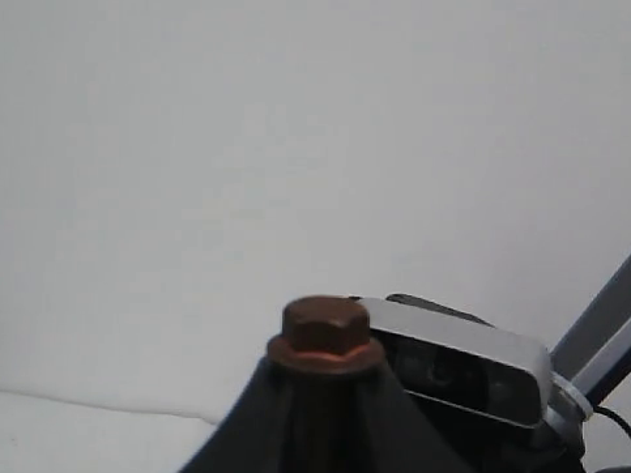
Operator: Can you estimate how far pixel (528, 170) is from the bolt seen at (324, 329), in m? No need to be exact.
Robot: The distance is about 0.59 metres.
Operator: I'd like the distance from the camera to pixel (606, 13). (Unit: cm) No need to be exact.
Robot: 59 centimetres or so.
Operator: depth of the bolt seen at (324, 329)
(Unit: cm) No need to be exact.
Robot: Estimated at 10 centimetres.
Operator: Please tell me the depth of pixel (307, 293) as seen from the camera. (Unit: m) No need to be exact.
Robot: Looks like 0.71 metres.
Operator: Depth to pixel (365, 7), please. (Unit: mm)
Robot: Roughly 590 millimetres.
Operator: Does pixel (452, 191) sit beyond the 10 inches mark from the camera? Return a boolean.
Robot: True
